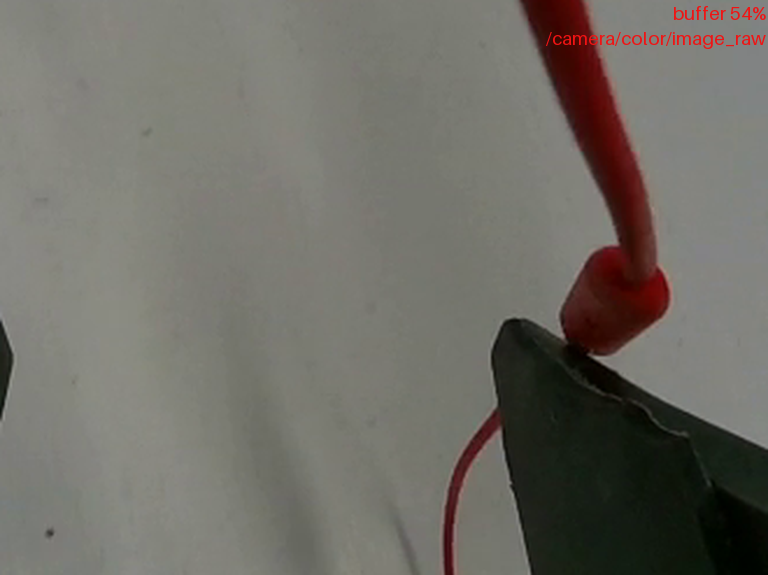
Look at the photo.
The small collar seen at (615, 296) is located 5.8cm from the end effector's fingertips.
